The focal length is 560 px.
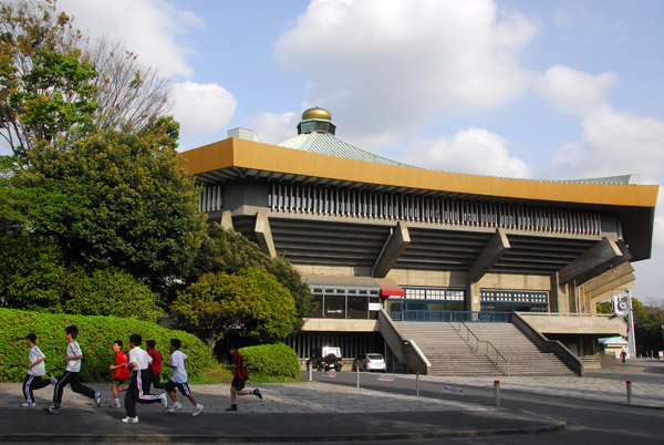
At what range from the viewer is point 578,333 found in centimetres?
4169

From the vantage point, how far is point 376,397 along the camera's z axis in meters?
18.2

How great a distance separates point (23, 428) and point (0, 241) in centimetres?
1251

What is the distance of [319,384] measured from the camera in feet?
75.0

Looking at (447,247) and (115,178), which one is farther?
(447,247)

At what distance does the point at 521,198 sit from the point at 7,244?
33.6 m

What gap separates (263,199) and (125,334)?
19.8 meters

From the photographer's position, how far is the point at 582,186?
1665 inches

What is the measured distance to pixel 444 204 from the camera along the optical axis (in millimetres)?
42125

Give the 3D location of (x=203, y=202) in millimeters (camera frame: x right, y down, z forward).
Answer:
(-8975, -1425, 38969)

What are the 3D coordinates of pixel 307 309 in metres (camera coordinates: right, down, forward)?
(-1.38, 4.80, 30.92)

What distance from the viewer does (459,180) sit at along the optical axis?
1581 inches

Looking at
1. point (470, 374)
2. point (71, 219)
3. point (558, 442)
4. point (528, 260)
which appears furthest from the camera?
point (528, 260)

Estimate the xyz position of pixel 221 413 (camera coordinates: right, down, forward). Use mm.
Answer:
(-2508, 4348, 12750)

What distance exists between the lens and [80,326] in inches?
698

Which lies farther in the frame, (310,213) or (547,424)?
(310,213)

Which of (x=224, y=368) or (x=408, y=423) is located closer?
(x=408, y=423)

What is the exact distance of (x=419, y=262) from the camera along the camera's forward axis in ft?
145

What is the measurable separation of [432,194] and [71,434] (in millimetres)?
34135

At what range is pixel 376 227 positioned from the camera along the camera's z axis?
40219 mm

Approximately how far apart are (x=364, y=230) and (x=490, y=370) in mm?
13035

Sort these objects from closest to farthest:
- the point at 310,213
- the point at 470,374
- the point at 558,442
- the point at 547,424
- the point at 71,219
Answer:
the point at 558,442, the point at 547,424, the point at 71,219, the point at 470,374, the point at 310,213

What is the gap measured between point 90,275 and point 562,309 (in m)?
39.0
